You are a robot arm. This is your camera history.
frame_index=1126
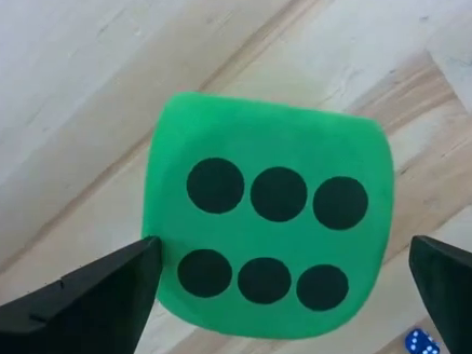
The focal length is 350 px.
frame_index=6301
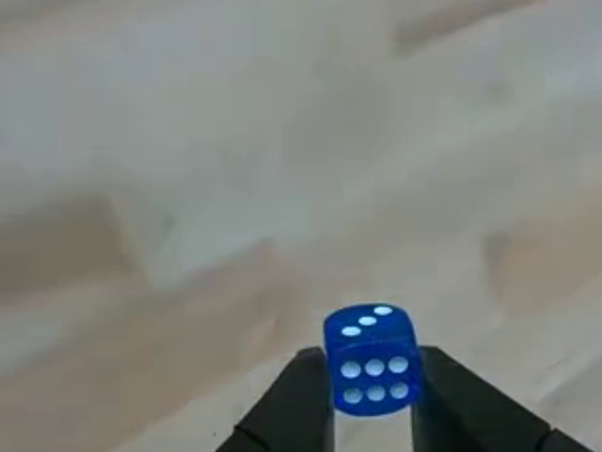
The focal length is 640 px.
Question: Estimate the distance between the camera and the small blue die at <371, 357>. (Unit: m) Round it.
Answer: Approx. 0.10 m

